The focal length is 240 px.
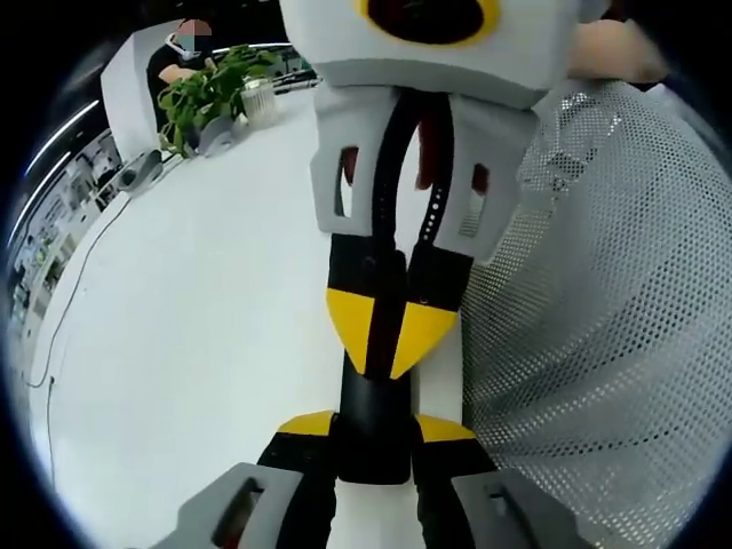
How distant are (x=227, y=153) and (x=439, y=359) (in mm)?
549

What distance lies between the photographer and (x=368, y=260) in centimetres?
9.4

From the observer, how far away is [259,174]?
289 millimetres

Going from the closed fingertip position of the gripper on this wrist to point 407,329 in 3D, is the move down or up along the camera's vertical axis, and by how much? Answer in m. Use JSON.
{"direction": "up", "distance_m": 0.036}

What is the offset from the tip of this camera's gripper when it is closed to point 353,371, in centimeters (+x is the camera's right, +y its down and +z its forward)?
(-1.2, -0.9, 0.4)

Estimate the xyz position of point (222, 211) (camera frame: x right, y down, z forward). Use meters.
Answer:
(-0.196, -0.107, 0.242)

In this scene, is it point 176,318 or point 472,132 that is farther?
point 176,318

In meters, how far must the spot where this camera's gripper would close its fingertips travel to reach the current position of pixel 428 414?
0.035

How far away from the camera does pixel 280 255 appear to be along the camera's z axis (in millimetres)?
195

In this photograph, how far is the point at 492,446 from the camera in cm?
11.7

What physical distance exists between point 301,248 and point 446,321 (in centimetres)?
14.8

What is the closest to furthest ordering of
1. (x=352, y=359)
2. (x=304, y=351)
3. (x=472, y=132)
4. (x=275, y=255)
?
(x=472, y=132)
(x=352, y=359)
(x=304, y=351)
(x=275, y=255)

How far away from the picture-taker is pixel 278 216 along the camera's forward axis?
226mm

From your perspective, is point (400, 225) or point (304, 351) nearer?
point (304, 351)

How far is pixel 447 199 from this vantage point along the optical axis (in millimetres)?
78

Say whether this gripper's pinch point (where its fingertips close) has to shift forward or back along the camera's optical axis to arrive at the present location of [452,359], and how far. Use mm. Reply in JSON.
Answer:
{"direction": "forward", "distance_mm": 21}

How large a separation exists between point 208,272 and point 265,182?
0.156 metres

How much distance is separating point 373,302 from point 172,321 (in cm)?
19.2

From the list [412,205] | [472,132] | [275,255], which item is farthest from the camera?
[412,205]

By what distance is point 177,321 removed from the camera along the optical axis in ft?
0.513

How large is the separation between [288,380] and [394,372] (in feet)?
0.225

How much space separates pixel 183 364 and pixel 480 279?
9.56 inches

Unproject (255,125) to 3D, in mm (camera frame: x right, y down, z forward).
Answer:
(-314, -433, 437)

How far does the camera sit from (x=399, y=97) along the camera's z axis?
0.065 meters

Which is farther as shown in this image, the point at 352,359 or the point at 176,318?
the point at 176,318

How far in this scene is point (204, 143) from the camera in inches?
13.55

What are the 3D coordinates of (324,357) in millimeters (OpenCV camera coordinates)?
(-35, 38, 146)
